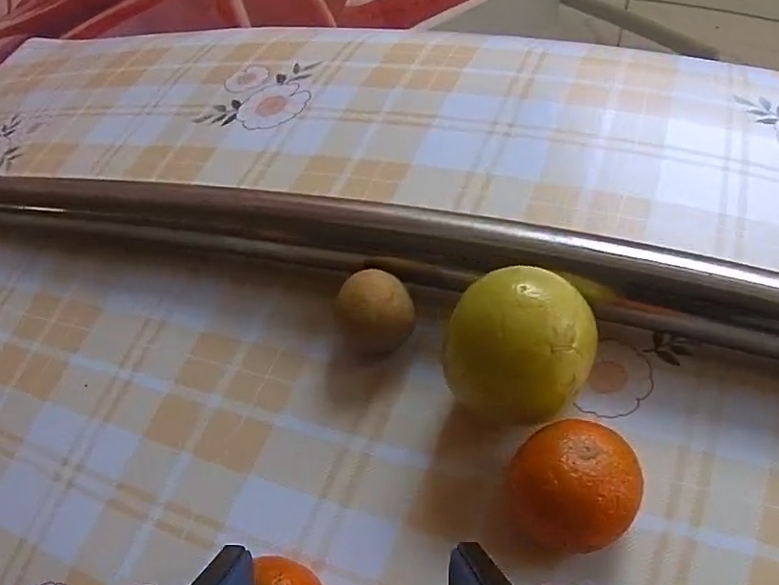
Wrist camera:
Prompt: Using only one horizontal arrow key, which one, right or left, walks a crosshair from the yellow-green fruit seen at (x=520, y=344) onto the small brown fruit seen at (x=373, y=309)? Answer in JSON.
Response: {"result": "left"}

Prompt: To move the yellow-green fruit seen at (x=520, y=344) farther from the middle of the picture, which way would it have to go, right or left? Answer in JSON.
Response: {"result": "right"}

